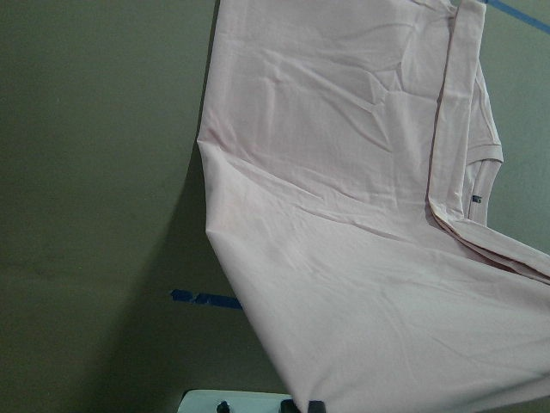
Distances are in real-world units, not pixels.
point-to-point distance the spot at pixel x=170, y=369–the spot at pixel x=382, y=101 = 13.4 inches
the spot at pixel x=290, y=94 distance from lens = 15.5 inches
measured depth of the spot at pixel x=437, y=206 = 17.3 inches
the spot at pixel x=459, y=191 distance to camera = 17.9 inches
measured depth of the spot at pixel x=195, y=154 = 14.4 inches
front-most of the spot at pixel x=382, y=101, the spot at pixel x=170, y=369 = the spot at pixel x=170, y=369
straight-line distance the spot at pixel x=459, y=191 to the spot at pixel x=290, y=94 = 8.8 inches
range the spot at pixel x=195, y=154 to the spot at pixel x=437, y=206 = 10.5 inches
